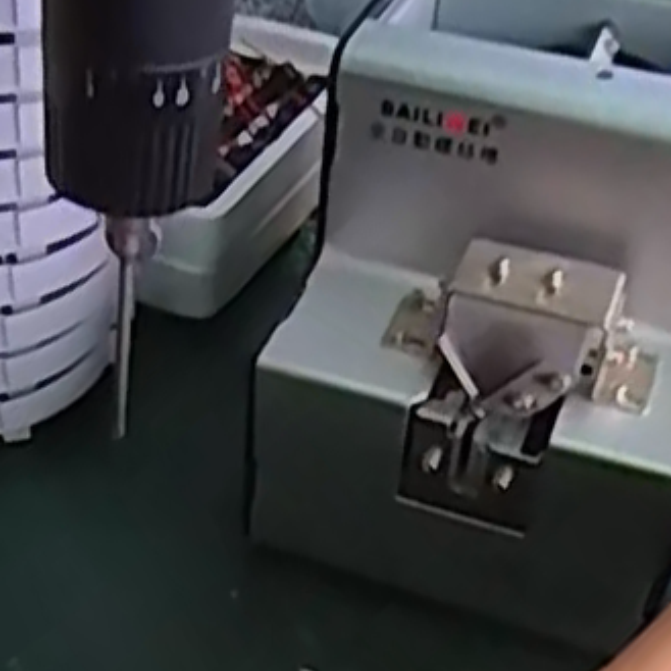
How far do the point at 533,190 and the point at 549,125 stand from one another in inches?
0.84

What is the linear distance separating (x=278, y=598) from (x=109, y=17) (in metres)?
0.22

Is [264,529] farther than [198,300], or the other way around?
[198,300]

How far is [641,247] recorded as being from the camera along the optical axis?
0.37 meters

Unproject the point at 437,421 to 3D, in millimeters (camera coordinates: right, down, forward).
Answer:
(28, 24, 351)

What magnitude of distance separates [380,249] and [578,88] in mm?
76

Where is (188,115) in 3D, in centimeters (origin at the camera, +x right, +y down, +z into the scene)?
(-2.7, -4.0, 23.6)

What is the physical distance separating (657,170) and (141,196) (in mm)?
178

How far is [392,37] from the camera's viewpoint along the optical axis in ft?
1.22

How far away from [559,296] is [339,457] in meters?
0.08

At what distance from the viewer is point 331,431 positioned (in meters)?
0.38

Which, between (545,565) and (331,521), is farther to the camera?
(331,521)

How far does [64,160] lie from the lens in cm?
24.3

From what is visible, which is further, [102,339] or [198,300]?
[198,300]

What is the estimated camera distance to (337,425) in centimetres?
37.8

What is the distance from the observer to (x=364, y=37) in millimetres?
368

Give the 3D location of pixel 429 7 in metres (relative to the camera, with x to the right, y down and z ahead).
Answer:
(0.029, -0.104, 0.428)

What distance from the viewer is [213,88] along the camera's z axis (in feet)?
0.78

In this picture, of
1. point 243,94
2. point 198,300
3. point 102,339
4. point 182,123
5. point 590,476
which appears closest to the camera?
point 182,123

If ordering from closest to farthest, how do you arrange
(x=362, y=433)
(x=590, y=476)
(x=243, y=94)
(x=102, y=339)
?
(x=590, y=476)
(x=362, y=433)
(x=102, y=339)
(x=243, y=94)

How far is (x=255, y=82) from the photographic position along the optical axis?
57.0 centimetres

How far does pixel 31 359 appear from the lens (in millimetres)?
413

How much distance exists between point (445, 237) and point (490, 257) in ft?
0.12
